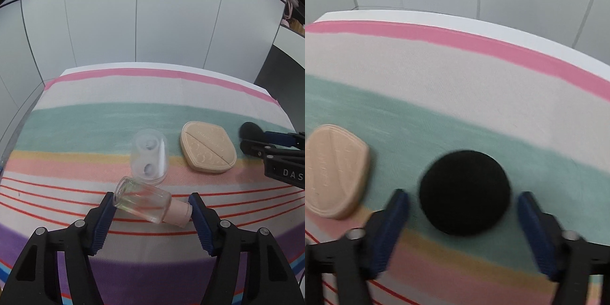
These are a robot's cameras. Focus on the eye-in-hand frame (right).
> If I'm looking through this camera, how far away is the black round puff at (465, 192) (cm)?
11.3 cm.
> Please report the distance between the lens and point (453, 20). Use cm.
21.0 cm.
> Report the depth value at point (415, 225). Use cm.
11.7 cm.
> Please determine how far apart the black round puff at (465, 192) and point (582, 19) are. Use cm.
87.4 cm.
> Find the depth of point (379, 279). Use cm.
10.2 cm.
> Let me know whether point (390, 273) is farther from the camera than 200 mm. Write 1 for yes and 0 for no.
0
